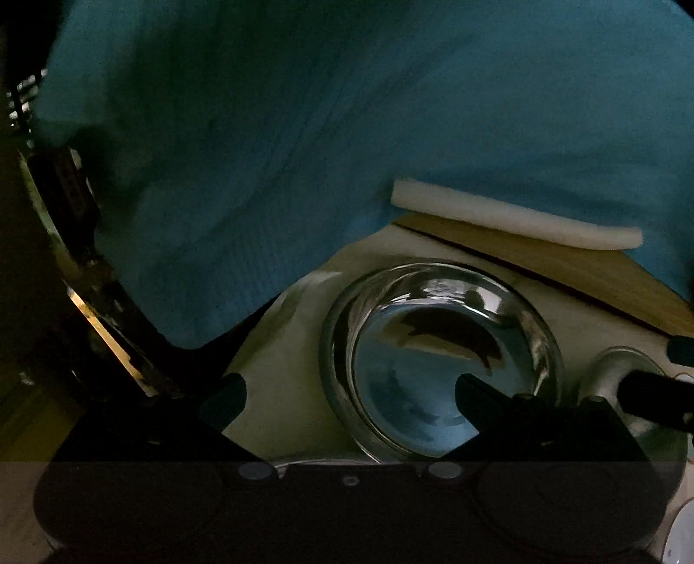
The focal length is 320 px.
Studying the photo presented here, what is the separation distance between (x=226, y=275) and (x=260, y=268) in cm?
2.2

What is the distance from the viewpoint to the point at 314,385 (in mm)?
194

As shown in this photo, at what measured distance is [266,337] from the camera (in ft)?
0.690

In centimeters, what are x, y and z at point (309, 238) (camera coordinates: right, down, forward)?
(-2.4, -3.8, 18.6)

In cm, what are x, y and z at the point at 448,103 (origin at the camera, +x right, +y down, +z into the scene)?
(6.3, -12.6, 17.0)

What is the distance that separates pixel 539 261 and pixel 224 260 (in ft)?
0.679

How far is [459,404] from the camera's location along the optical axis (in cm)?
13.0

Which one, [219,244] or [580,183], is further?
[580,183]

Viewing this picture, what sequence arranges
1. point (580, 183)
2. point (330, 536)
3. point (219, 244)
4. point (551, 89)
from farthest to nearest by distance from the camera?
point (580, 183) → point (551, 89) → point (219, 244) → point (330, 536)

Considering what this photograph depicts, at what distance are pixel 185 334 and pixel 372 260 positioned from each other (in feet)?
0.490

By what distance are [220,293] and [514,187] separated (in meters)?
0.216

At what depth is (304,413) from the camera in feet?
0.602

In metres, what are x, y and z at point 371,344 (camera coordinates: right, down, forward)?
(0.013, 0.024, 0.191)

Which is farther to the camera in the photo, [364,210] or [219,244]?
[364,210]

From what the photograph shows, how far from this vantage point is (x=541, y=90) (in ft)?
0.503

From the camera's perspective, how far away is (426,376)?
185 mm

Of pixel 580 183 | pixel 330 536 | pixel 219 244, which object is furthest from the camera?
pixel 580 183

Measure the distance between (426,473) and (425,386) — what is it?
125 millimetres

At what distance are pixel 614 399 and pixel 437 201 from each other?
0.623 feet

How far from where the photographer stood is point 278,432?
174mm

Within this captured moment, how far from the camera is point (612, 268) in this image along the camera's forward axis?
0.648 ft

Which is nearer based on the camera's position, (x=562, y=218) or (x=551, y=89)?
(x=551, y=89)

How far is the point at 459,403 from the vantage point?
0.132 m
